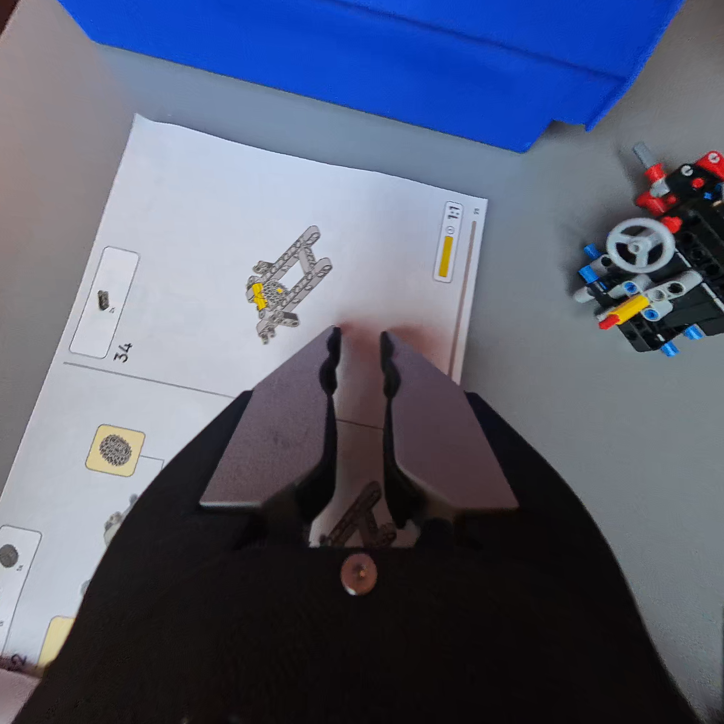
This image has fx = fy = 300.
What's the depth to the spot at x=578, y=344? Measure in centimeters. 16.3 cm.
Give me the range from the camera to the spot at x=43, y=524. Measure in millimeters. 133 mm.
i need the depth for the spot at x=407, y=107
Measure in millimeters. 169 mm.
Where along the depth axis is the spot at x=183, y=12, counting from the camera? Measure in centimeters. 14.9 cm.
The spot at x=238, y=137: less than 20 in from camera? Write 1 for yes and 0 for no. 1
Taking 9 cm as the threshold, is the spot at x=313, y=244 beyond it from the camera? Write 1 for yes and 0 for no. 1
